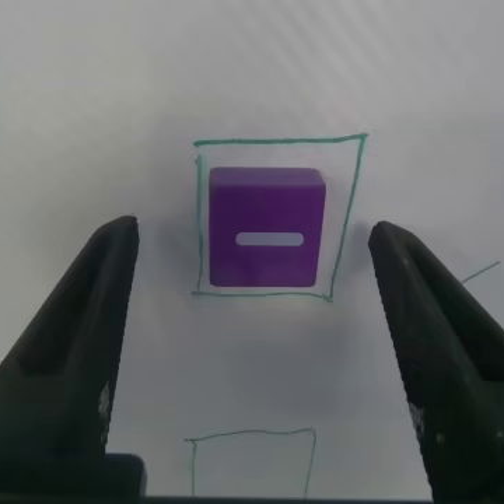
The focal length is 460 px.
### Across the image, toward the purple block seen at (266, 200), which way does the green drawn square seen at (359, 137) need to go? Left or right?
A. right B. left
B.

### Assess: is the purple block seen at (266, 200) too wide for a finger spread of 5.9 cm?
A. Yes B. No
B.

